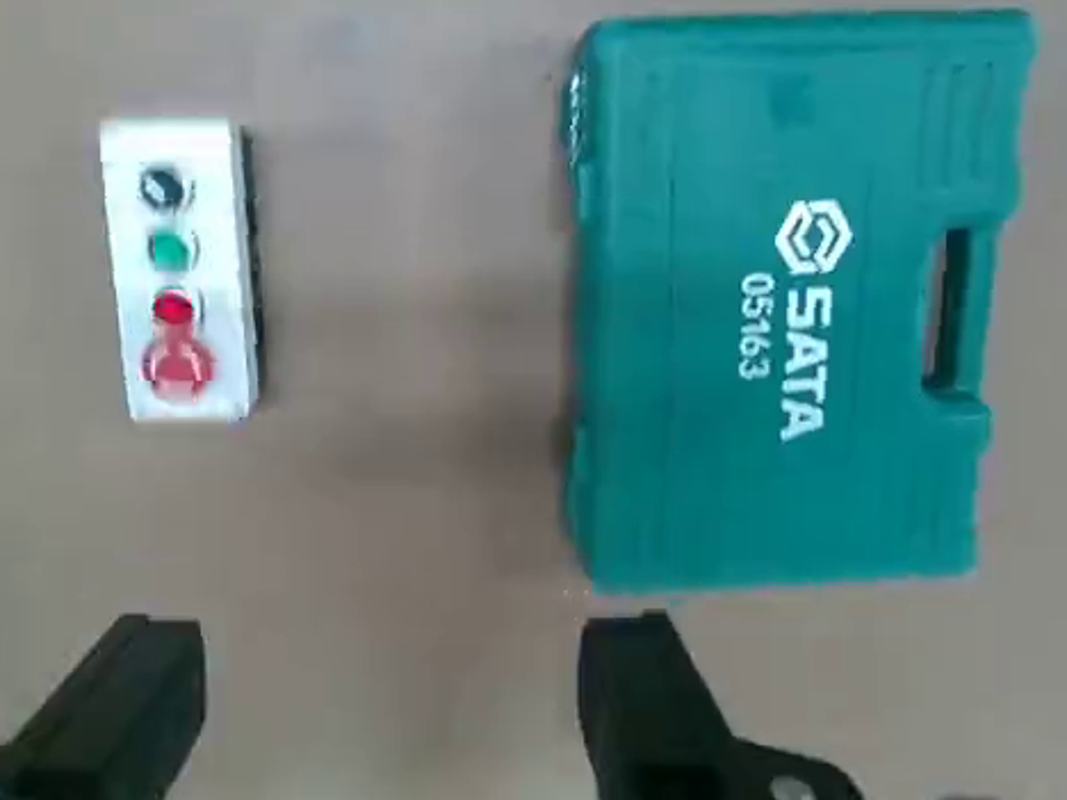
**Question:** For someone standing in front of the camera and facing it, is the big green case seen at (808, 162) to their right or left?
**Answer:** Left.

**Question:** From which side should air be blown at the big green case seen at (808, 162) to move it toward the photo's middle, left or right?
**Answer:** Right.

